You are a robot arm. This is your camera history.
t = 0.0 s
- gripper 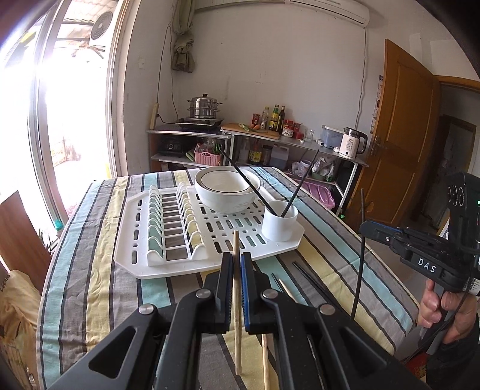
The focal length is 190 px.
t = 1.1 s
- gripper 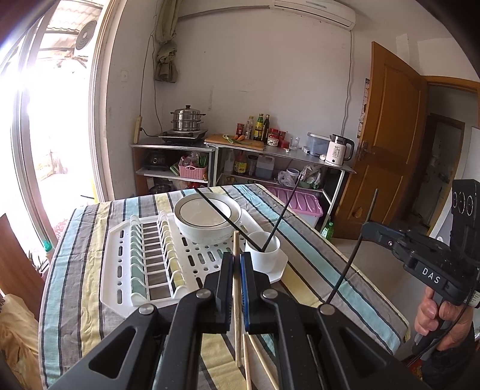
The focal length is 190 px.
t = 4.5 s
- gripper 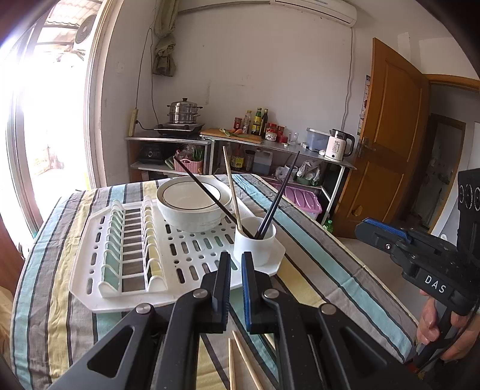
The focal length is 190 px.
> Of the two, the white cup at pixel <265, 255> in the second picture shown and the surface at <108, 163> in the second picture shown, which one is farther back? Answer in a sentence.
Between the surface at <108, 163> in the second picture shown and the white cup at pixel <265, 255> in the second picture shown, the one that lies farther from the camera is the surface at <108, 163> in the second picture shown.
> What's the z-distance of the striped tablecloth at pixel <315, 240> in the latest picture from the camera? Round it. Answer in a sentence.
The estimated depth of the striped tablecloth at pixel <315, 240> in the latest picture from the camera is 41 cm.
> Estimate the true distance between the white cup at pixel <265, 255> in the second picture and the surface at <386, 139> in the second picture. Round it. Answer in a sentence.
Going straight from the white cup at pixel <265, 255> in the second picture to the surface at <386, 139> in the second picture covers 163 cm.
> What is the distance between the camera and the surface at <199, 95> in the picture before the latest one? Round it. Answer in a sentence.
The depth at the surface at <199, 95> in the picture before the latest one is 149 cm.
